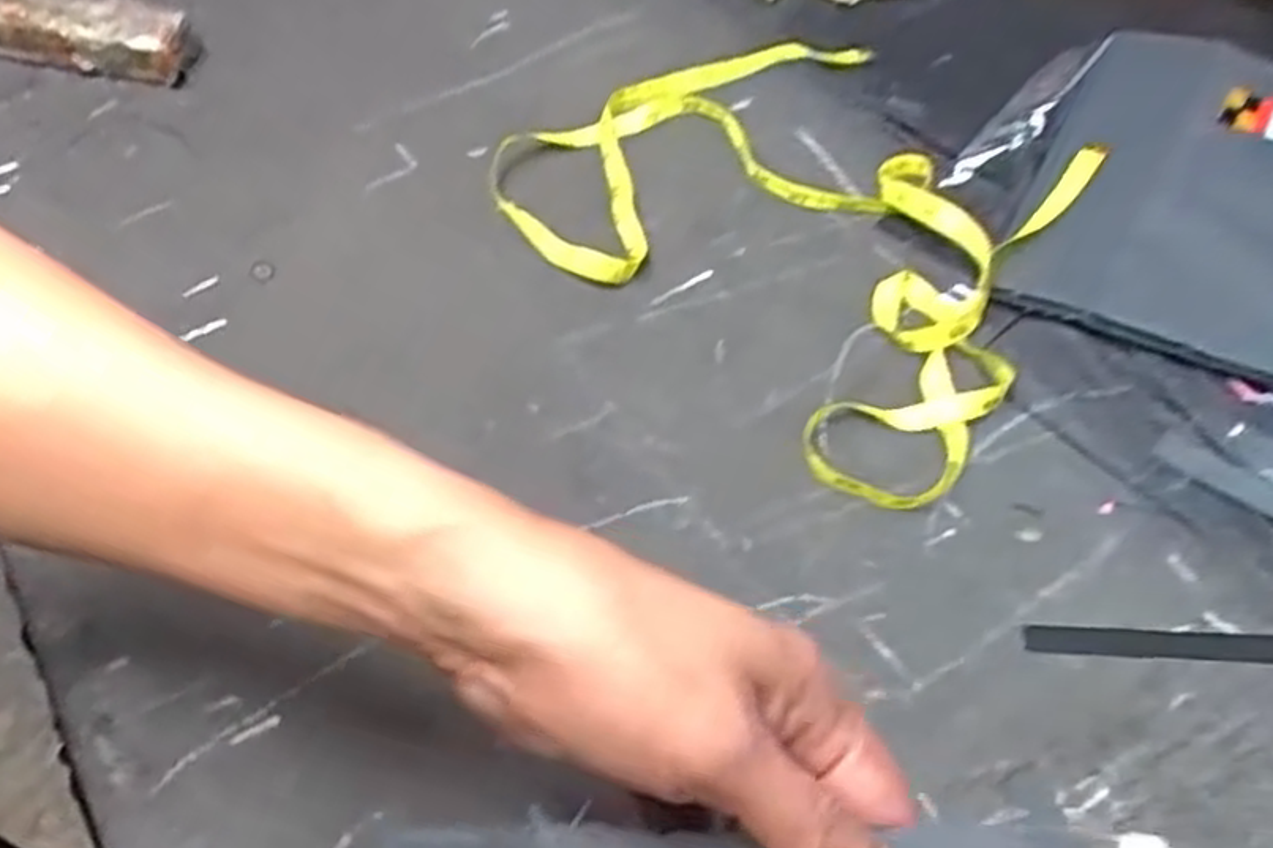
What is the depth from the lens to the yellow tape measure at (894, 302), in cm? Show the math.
Edge pixels: (491, 159), (1014, 375)
Physical size parallel to the image plane ~ 28.2 cm
Size in the image = sqrt((1014 - 491)**2 + (375 - 159)**2) = 566 px
Focal length ~ 1070 px
Depth = focal length * physical size / size in the image = 1070 * 28.2 / 566 = 53.3 cm
